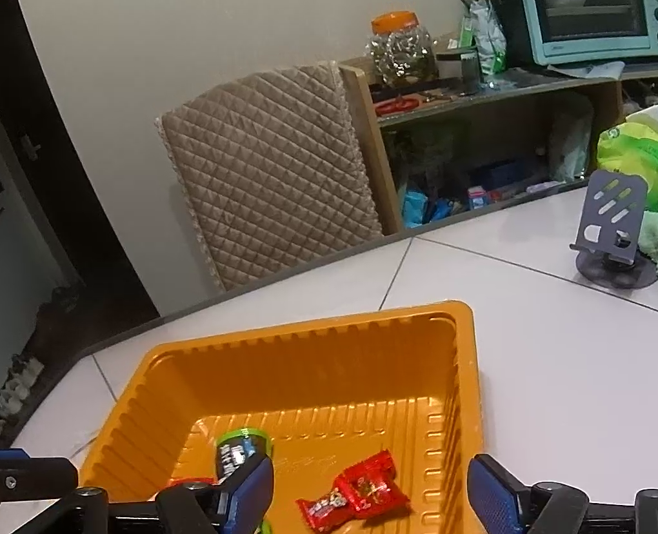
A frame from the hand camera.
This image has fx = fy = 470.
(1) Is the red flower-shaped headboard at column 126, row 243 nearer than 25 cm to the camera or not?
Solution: Not visible
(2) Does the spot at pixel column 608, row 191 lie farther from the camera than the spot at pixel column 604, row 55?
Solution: No
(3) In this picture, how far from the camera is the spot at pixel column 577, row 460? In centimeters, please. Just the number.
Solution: 26.1
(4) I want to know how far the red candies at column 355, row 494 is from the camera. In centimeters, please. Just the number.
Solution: 27.7
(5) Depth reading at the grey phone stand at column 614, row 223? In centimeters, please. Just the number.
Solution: 37.6
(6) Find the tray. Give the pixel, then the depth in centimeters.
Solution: column 306, row 366, 36.5 cm
